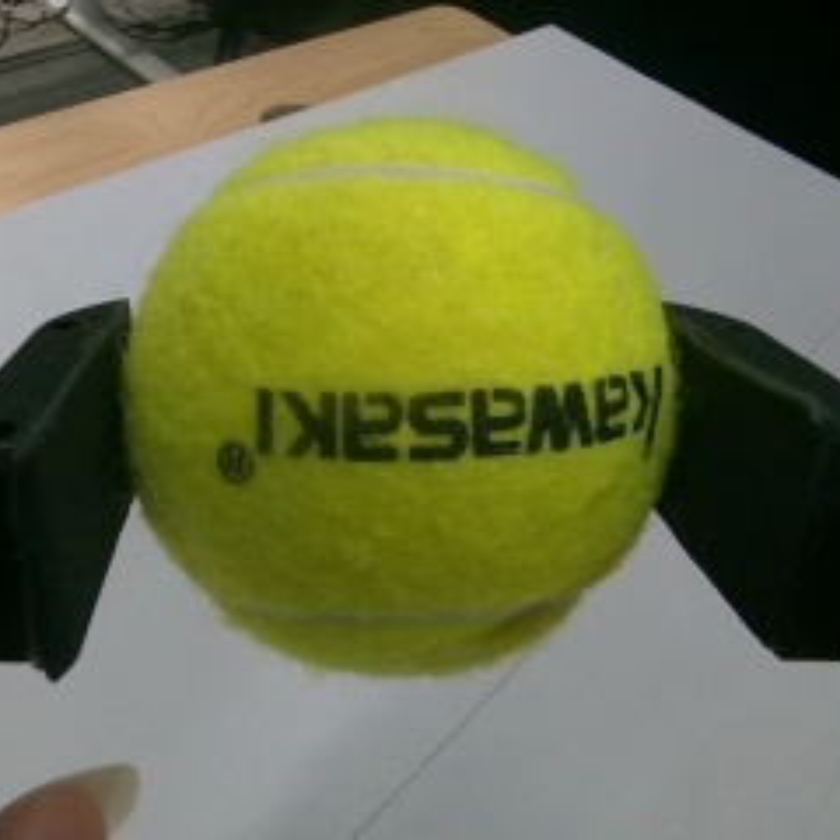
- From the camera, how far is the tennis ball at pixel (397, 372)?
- 6.2 cm
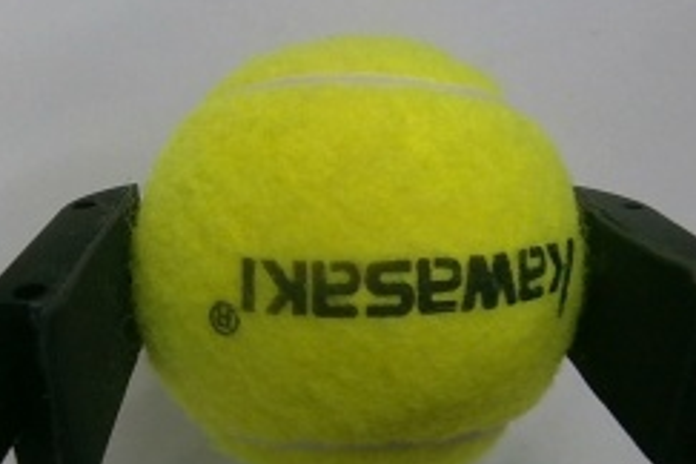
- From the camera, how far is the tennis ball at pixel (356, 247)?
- 6.1 cm
